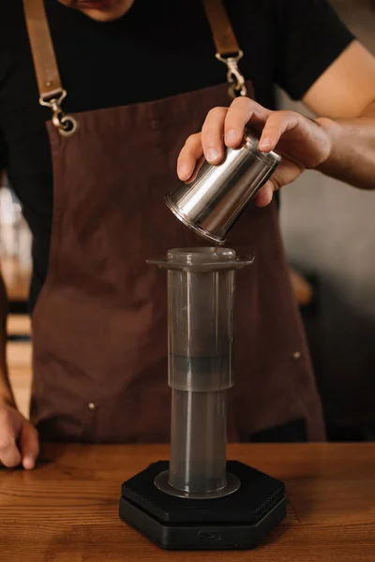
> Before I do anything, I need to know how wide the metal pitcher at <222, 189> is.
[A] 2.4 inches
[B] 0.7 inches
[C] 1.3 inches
[A]
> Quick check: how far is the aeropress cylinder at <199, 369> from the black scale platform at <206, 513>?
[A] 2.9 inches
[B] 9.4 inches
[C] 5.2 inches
[C]
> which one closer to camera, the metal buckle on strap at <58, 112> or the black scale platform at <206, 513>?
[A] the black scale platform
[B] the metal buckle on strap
[A]
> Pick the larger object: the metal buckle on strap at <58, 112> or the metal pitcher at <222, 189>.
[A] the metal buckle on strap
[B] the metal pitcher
[B]
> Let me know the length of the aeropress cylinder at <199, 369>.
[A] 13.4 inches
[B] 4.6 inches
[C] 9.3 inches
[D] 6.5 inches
[C]
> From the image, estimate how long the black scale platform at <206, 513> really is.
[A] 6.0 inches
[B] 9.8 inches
[A]
